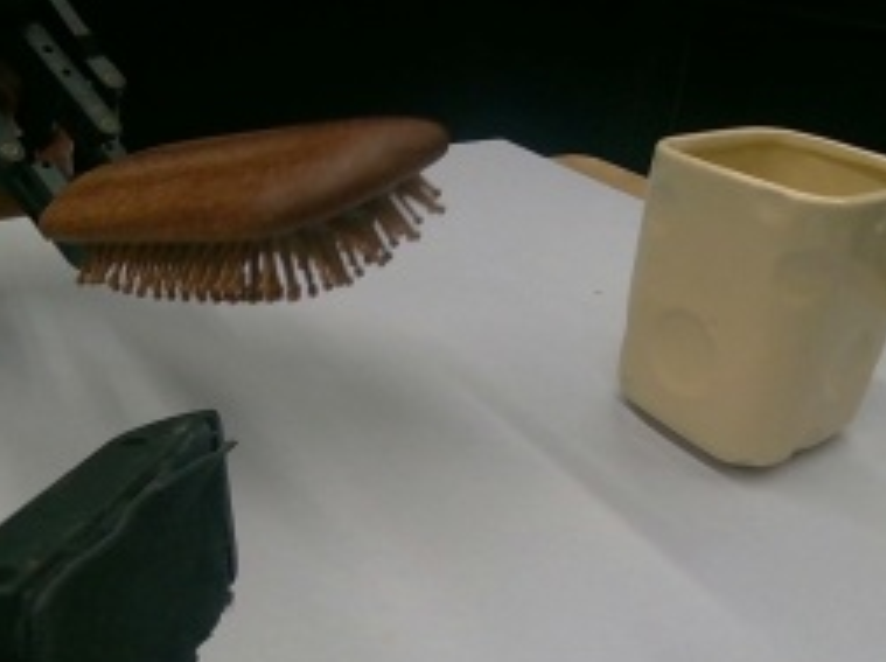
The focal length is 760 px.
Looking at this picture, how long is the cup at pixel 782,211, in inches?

approximately 5.3 inches

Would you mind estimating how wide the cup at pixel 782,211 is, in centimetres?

approximately 9.6 centimetres

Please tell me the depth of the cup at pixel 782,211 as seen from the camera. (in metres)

approximately 0.237 metres

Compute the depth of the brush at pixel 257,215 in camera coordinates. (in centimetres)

approximately 21.1 centimetres

